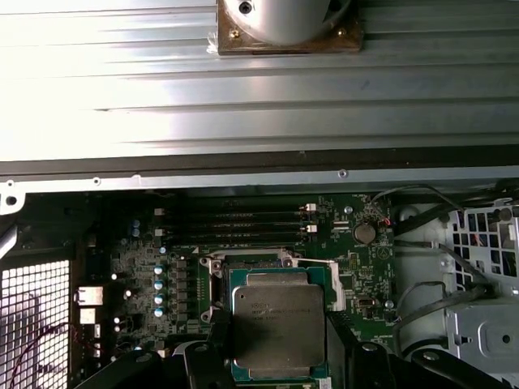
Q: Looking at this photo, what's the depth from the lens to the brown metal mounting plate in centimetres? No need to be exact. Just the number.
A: 34
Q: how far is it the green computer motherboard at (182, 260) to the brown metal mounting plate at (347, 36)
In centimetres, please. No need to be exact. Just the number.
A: 29
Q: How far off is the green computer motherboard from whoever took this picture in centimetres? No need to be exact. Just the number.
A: 32
